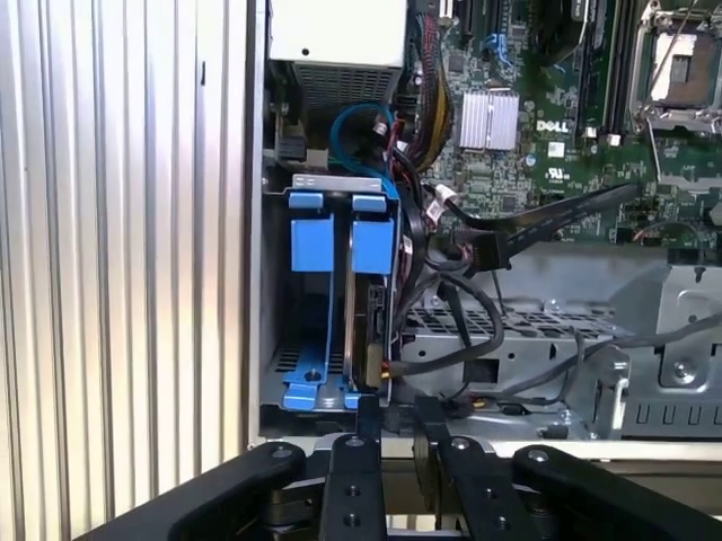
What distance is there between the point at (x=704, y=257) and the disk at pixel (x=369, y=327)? Around 32.8 centimeters
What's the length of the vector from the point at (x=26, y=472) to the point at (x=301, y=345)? Around 28.4 centimeters
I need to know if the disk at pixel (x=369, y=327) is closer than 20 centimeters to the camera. No
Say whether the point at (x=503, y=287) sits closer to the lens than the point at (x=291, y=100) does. No
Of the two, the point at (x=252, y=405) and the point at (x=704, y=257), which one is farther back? The point at (x=704, y=257)
